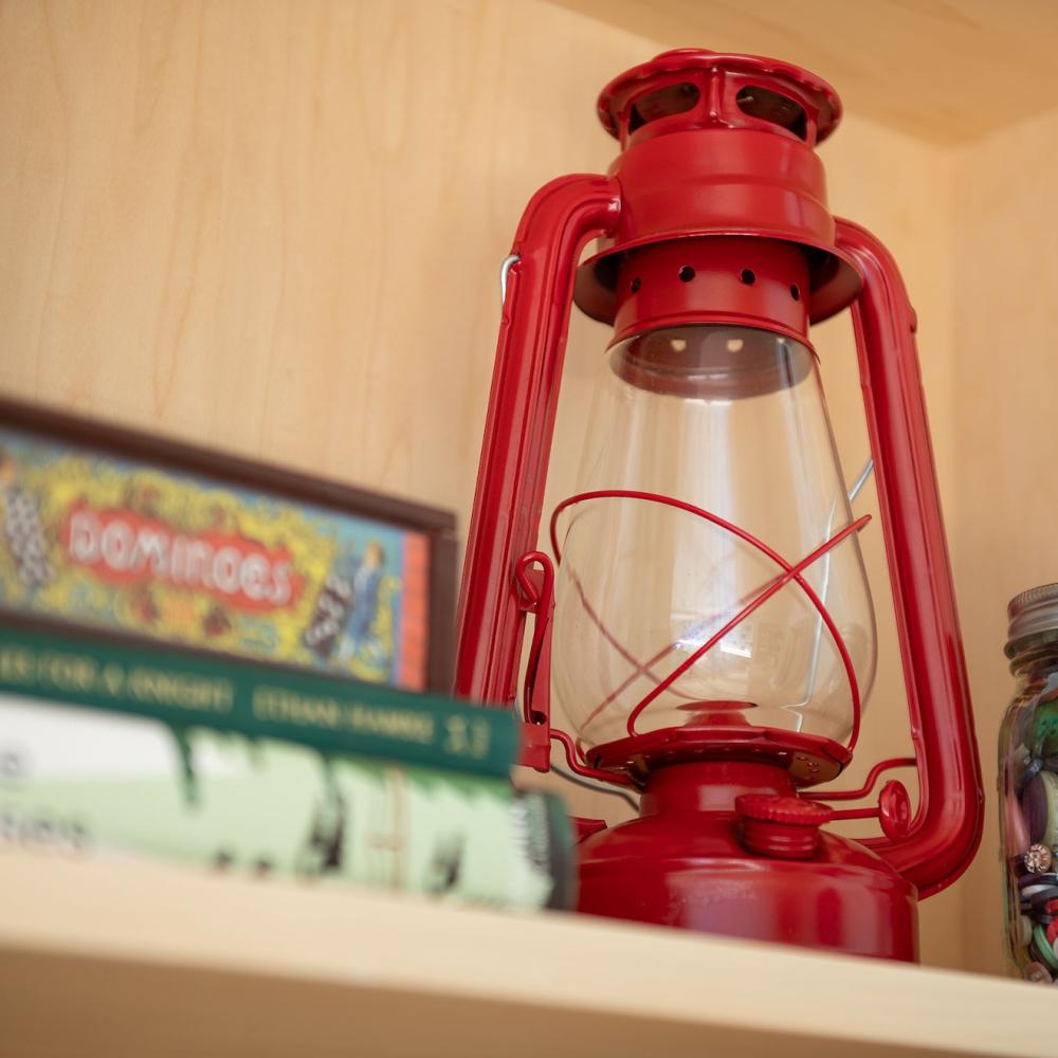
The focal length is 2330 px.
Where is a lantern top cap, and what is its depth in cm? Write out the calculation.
Pixel: (716, 71)
Edges: (606, 86), (837, 94)
Apparent size = sqrt((837 - 606)**2 + (94 - 86)**2) = 231 px
Real size ~ 7.3 cm
Distance = focal length * real size / apparent size = 2330 * 7.3 / 231 = 73.6 cm
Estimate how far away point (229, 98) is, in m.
0.800
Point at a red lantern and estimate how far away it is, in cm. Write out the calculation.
Pixel: (723, 526)
Edges: (659, 56), (773, 938)
Apparent size = sqrt((773 - 659)**2 + (938 - 56)**2) = 889 px
Real size ~ 27.2 cm
Distance = focal length * real size / apparent size = 2330 * 27.2 / 889 = 71.3 cm
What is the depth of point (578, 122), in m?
0.876
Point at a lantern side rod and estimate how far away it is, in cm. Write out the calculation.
Pixel: (916, 579)
Edges: (863, 230), (953, 880)
Apparent size = sqrt((953 - 863)**2 + (880 - 230)**2) = 656 px
Real size ~ 21.0 cm
Distance = focal length * real size / apparent size = 2330 * 21.0 / 656 = 74.6 cm
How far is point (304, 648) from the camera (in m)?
0.550
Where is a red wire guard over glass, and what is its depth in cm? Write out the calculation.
Pixel: (728, 625)
Edges: (557, 562), (833, 619)
Apparent size = sqrt((833 - 557)**2 + (619 - 562)**2) = 282 px
Real size ~ 8.4 cm
Distance = focal length * real size / apparent size = 2330 * 8.4 / 282 = 69.4 cm
